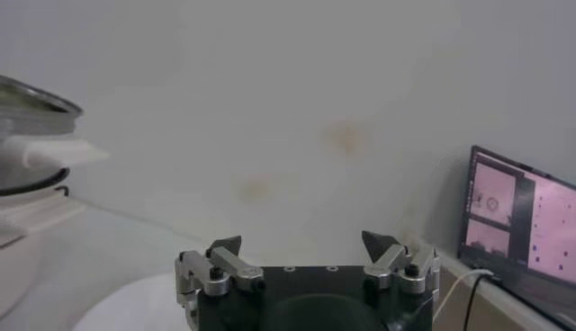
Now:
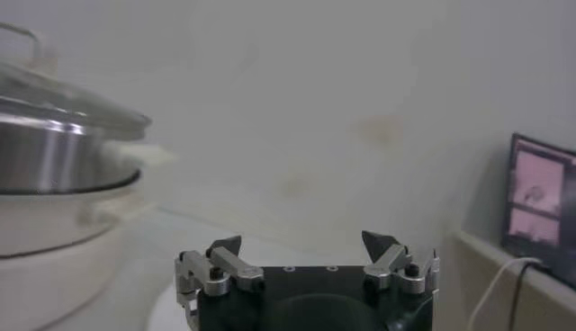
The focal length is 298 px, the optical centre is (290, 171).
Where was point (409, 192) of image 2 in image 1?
[371, 201]
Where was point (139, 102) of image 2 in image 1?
[86, 91]
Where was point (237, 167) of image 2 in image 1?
[193, 168]
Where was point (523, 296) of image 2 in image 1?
[475, 309]
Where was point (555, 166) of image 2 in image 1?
[509, 179]
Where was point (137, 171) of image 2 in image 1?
[62, 170]
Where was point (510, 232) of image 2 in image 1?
[466, 243]
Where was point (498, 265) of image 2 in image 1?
[454, 277]
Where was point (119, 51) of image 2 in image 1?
[62, 33]
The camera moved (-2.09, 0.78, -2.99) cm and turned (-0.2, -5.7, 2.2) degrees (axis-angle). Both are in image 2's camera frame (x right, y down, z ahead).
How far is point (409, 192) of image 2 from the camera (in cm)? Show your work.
Match in image 1: (371, 201)
Lens distortion: small
With the camera's turn undone = (371, 201) rotated by (0.2, 5.7, -2.2) degrees = (405, 197)
Parallax in y = 197 − 192 = 5 px, too small to triangulate
Depth ≈ 71.0 cm
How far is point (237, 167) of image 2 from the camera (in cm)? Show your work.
Match in image 1: (193, 168)
Lens distortion: small
With the camera's turn undone = (193, 168) rotated by (0.2, 5.7, -2.2) degrees = (225, 170)
Parallax in x = 225 − 237 = -12 px
Pixels from centre = 225 − 290 = -65 px
Depth = (focal length × move right − pixels from centre × move ahead) / parallax = (298 × (-2.09) − (-65) × (-2.99)) / (-12) = (-622.82 − 194.35) / (-12) = -817.17 / (-12) = 68.1 cm
